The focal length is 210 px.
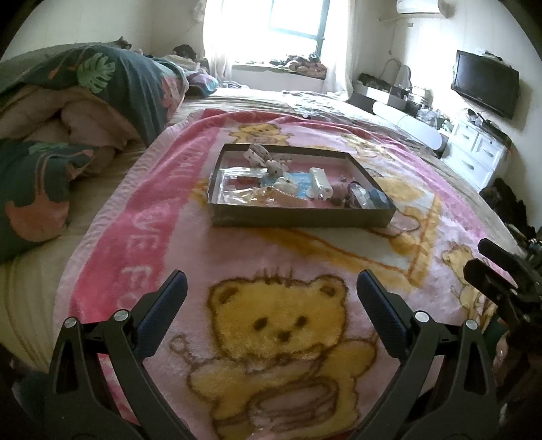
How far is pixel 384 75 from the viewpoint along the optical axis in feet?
7.455

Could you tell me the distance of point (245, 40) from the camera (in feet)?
7.010

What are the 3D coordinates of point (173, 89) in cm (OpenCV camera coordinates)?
(-27.2, -35.5, 46.3)

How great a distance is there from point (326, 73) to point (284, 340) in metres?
3.159

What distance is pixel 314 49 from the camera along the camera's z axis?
245.0 cm

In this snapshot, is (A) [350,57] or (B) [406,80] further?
(A) [350,57]

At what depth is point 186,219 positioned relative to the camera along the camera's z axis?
0.288 meters

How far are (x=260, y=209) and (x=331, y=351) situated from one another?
0.191m

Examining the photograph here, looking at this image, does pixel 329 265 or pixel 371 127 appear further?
pixel 371 127

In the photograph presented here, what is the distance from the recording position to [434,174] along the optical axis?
1.974 feet

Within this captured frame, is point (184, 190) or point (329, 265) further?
point (184, 190)

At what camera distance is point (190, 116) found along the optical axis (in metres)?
0.609

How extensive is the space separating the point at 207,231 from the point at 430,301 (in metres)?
0.325

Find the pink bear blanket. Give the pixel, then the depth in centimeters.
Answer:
[278,325], 17.9 centimeters

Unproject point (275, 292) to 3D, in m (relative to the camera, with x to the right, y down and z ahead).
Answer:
(0.005, 0.081, 0.210)

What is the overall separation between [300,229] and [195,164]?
0.273m

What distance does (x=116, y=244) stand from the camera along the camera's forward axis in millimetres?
228

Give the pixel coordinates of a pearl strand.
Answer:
[288, 200]

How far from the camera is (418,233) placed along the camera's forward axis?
323mm

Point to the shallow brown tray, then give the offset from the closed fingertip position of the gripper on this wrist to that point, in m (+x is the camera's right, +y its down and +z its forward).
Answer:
[298, 222], offset (0.040, -0.026, 0.163)
